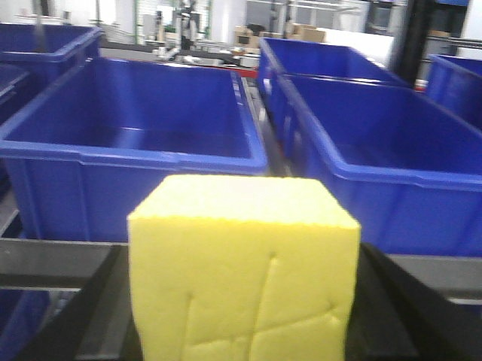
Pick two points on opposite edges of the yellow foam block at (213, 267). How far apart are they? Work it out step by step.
Actual size ≈ 5.1 cm
Endpoints: (129, 267), (356, 267)
Size in the image = 356 - 129 = 227 px
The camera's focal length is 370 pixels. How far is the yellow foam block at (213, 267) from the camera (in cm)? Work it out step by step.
Distance from the camera = focal length * actual size / size in the image = 370 * 5.1 / 227 = 8.3 cm
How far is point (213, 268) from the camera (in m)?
0.08
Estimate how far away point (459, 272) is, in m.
0.61
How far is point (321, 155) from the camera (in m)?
0.58
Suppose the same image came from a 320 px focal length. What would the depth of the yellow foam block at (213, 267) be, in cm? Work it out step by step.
Distance from the camera = focal length * actual size / size in the image = 320 * 5.1 / 227 = 7.2 cm
